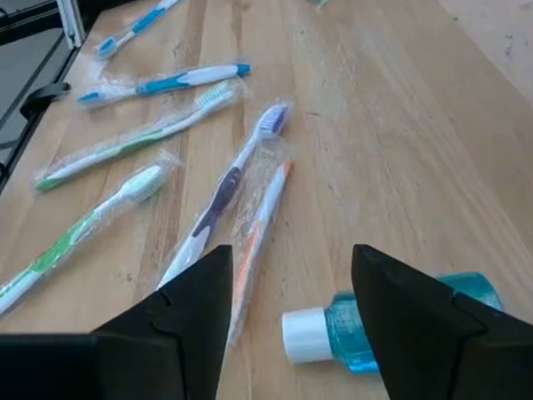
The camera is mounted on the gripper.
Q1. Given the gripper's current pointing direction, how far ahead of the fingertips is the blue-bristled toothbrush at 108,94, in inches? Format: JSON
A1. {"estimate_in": 12.1}

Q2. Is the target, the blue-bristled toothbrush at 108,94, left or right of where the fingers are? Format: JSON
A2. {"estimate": "left"}

